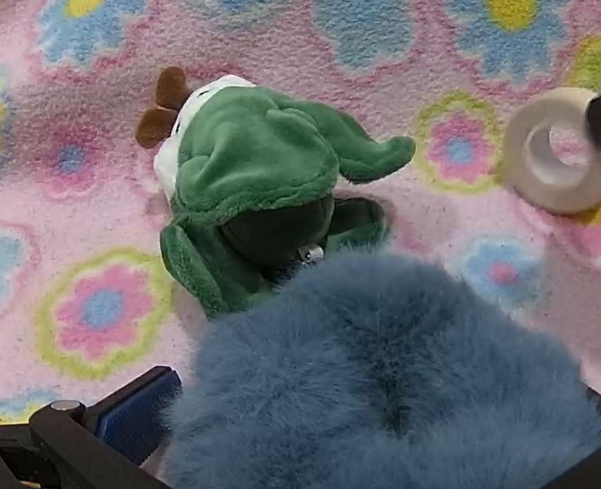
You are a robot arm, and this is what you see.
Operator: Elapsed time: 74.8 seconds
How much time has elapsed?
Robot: The elapsed time is 74.8 seconds.
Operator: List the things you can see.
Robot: Green plush toy, fluffy blue item, tape roll, flowered blanket, gripper
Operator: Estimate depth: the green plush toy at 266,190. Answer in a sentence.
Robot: The green plush toy at 266,190 is at a depth of 136 mm.
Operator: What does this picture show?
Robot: It shows a green plush toy, a fluffy blue item and a roll of tape on a pink flowered blanket, with parts of a gripper at the edges.
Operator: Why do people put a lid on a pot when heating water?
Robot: A lid keeps the heat in, so the water boils faster.
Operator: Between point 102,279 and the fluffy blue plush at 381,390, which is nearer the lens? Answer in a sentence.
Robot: Of point 102,279 and the fluffy blue plush at 381,390, the one nearer the lens is the fluffy blue plush at 381,390.
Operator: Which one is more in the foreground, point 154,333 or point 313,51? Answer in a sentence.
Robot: Depth-wise, of point 154,333 and point 313,51, the nearer is point 154,333.
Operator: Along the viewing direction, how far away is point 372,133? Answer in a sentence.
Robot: Point 372,133 appears at a camera distance of 223 mm.
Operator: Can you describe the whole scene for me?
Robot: A green plush toy with a white and brown part lies on a pink fleece blanket covered in colorful flowers. A fluffy blue item is in front of it, between the dark gripper parts at the bottom edges. A roll of whitish tape sits at the right.
